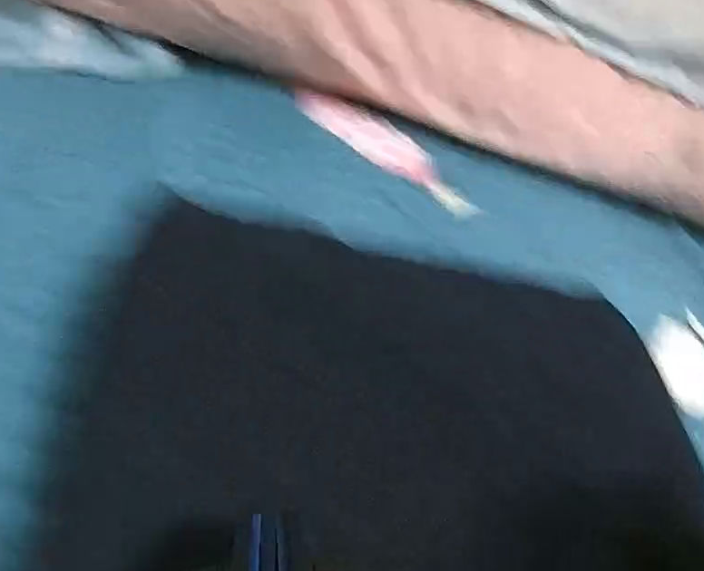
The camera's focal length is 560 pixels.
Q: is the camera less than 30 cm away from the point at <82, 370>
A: Yes
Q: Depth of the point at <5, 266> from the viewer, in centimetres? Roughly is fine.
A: About 20 cm
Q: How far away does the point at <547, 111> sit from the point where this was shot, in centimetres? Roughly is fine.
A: About 37 cm
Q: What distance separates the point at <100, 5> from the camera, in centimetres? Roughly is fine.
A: About 29 cm
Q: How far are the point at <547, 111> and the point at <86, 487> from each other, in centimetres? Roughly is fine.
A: About 37 cm
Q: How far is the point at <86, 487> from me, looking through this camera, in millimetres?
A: About 148 mm
